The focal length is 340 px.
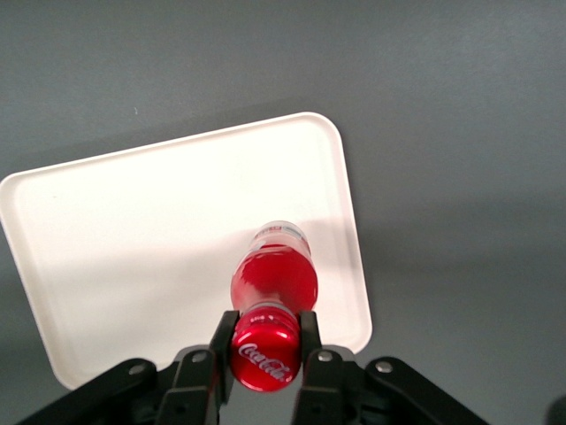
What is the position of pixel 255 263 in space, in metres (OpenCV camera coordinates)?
(-0.018, 0.029, 0.196)

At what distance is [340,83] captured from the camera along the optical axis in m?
0.338

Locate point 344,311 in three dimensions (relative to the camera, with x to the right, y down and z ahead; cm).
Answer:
(6.3, 10.9, 37.6)

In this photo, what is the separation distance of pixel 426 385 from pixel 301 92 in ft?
0.986

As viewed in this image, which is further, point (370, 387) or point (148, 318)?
point (148, 318)

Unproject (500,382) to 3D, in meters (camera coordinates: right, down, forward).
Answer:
(0.247, 0.197, 0.390)

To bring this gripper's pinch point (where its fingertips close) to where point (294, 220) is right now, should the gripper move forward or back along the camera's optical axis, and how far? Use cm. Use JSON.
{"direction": "forward", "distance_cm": 20.5}

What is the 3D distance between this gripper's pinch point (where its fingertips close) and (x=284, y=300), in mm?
20

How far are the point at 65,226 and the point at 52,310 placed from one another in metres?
0.102

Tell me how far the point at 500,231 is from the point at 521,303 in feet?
0.286

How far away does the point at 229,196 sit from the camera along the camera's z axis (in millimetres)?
359

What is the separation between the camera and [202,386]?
99mm

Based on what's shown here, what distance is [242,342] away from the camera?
130 mm

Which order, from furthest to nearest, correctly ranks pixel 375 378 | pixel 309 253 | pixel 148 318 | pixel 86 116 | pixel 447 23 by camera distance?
pixel 148 318
pixel 86 116
pixel 447 23
pixel 309 253
pixel 375 378

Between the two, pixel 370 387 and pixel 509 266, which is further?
pixel 509 266

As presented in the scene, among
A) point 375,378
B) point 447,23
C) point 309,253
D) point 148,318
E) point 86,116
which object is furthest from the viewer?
point 148,318

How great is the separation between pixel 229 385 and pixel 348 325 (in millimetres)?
265

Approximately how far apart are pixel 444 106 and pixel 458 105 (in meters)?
0.014

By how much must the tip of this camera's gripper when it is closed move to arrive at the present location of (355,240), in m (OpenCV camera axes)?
(0.082, -0.024, 0.207)

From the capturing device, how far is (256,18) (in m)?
0.330

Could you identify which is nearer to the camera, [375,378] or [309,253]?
[375,378]

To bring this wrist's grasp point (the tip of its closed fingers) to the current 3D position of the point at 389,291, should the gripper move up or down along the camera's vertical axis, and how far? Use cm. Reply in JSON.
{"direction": "down", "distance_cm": 3.4}

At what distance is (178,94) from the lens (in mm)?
345

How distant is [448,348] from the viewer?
1.262 feet

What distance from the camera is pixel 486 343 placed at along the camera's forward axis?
0.382 metres

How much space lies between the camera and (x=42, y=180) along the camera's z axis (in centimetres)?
36.3

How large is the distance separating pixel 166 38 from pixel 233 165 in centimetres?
14.0
